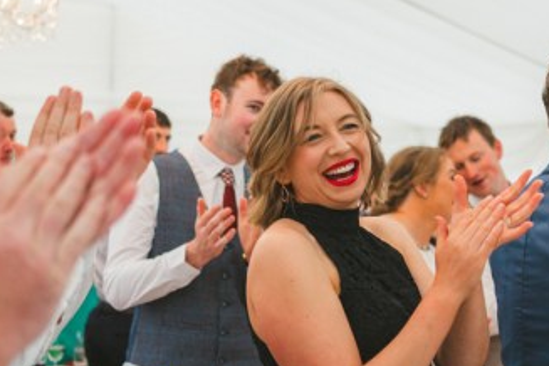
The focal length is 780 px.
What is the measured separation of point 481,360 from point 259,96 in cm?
139

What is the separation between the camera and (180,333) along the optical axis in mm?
2541

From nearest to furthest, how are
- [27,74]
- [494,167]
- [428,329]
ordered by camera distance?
[428,329]
[494,167]
[27,74]

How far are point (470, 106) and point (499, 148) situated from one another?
5553 mm

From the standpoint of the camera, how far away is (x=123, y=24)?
11.2 m

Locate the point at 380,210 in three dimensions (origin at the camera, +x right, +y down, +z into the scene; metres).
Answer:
(0.47, 0.12, 3.43)

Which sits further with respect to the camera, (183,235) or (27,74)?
(27,74)

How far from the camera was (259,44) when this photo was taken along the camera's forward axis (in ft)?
29.8

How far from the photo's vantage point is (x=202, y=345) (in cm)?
253

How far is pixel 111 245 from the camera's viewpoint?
2.71 meters

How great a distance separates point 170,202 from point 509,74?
5736 millimetres

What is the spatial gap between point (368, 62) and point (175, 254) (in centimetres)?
677

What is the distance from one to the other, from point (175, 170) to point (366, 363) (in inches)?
57.6

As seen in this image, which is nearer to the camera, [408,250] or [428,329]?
[428,329]

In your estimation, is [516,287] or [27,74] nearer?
[516,287]

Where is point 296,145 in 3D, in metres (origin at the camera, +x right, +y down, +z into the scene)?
(0.05, -0.08, 1.59)

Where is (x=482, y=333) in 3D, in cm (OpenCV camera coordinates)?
(44, 32, 161)

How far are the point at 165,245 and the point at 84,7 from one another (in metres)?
9.10

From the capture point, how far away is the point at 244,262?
2.64 metres

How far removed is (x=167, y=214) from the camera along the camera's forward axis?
2.67 m

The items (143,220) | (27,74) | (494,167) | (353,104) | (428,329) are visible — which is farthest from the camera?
(27,74)

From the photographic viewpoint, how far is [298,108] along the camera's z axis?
5.24 ft

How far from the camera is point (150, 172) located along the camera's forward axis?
2689 mm
